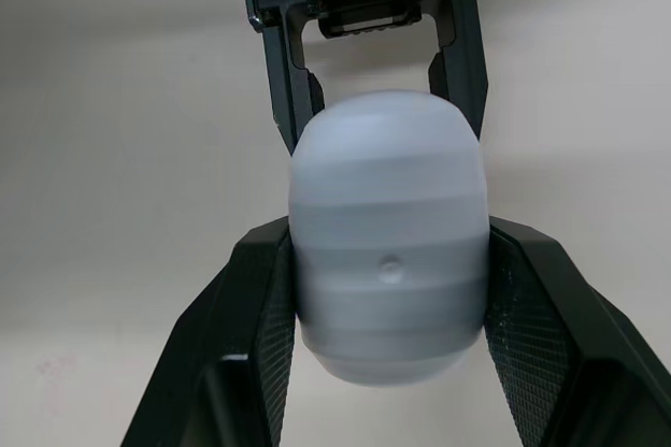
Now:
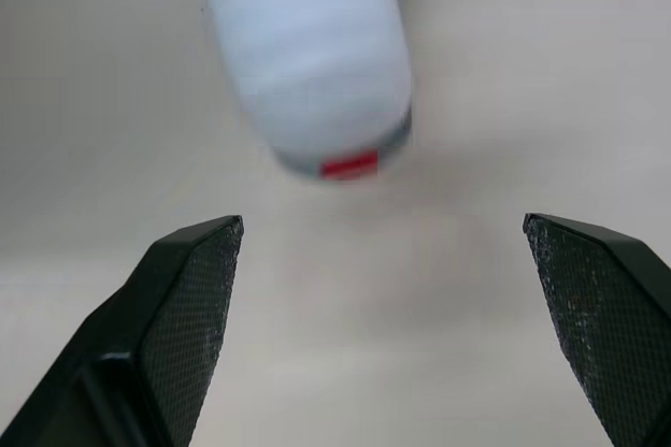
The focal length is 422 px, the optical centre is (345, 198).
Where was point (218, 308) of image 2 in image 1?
on the gripper
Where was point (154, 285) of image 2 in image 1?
on the gripper
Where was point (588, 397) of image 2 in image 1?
on the gripper
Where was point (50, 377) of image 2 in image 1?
on the gripper
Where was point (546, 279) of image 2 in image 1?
on the gripper
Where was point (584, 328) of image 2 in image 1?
on the gripper
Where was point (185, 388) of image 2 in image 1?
on the gripper
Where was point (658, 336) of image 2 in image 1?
on the gripper
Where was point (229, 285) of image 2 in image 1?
on the gripper
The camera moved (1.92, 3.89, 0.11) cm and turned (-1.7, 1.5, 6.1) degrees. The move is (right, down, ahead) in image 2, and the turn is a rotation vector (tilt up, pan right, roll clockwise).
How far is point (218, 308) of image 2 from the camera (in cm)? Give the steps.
Same point in image 1: it moves with the camera, so can't triangulate
Depth by eye ≈ 8.4 cm
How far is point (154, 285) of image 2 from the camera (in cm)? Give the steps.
Same point in image 1: it moves with the camera, so can't triangulate
Depth by eye ≈ 6.3 cm
